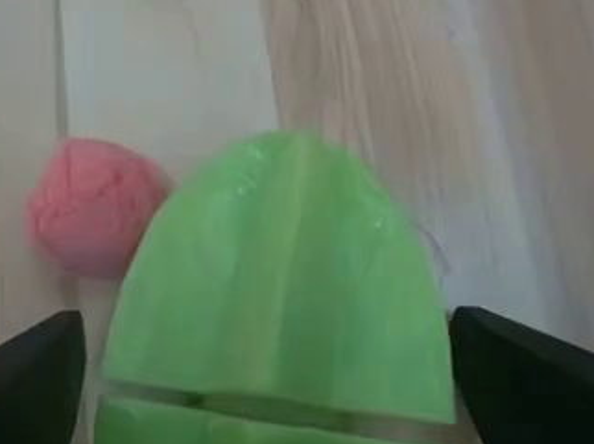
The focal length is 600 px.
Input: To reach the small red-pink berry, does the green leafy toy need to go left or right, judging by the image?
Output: left
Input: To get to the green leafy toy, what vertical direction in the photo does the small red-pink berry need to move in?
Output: down
